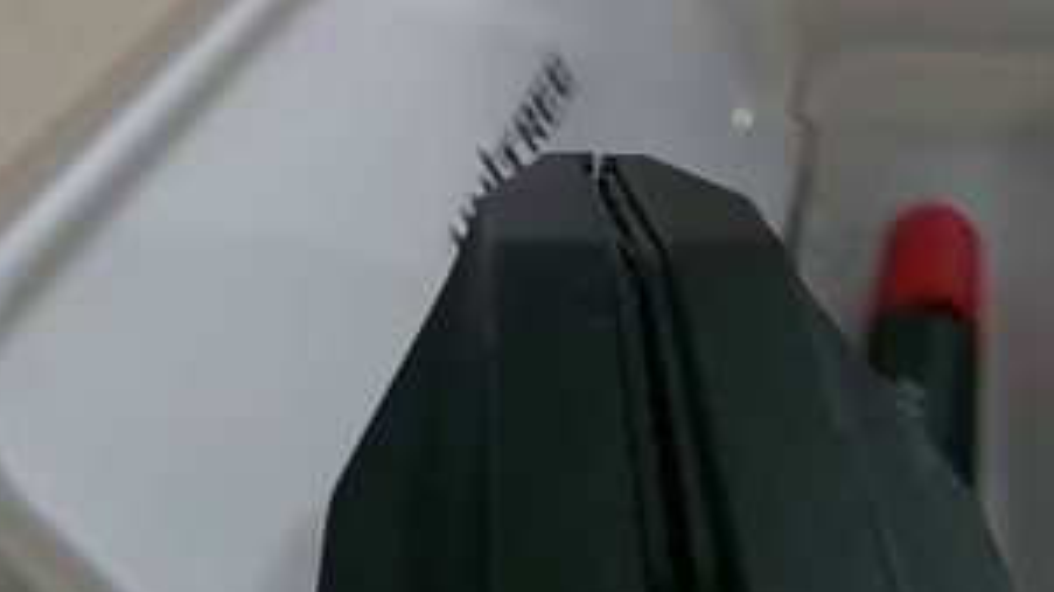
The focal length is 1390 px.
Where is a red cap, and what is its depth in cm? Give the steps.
Pixel: (929, 267)
Opposite edges: (884, 256), (978, 266)
Size in the image = sqrt((978 - 884)**2 + (266 - 256)**2) = 95 px
True size ~ 1.5 cm
Distance from the camera = focal length * true size / size in the image = 1390 * 1.5 / 95 = 21.9 cm
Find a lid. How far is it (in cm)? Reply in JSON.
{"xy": [414, 5], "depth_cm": 18.1}
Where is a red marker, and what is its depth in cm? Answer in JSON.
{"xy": [919, 345], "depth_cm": 20.7}
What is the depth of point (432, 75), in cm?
17.8
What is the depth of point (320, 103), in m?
0.162
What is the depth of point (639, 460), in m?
0.064
